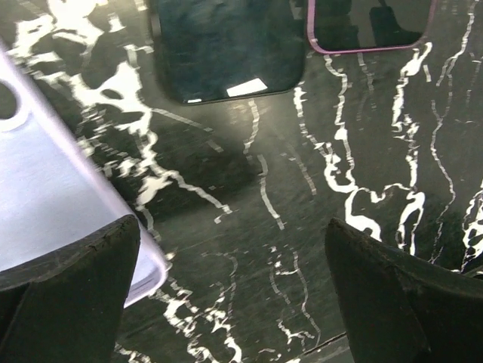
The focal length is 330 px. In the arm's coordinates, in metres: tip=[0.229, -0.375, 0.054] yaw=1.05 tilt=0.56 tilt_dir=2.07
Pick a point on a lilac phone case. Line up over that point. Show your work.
Lilac phone case: at (5, 166)
Where the gripper would land: (211, 192)
Gap right in the picture ≈ -0.093 m
Gap up in the picture ≈ 0.026 m
Picture right, in the arm's axes = (cos(yaw), sin(yaw)) = (cos(1.05), sin(1.05)) = (0.498, 0.867)
Picture up, in the arm's axes = (-sin(yaw), cos(yaw)) = (-0.867, 0.498)
Move = gap right × picture right + gap up × picture up = -0.093 × (0.498, 0.867) + 0.026 × (-0.867, 0.498) = (-0.069, -0.068) m
New position = tip + move = (0.229, -0.375) + (-0.069, -0.068) = (0.160, -0.443) m
Length of the move = √((-0.069)² + (-0.068)²) = 0.097 m
Already lined up (within 0.02 m)? 0.097 ≥ 0.02, so no
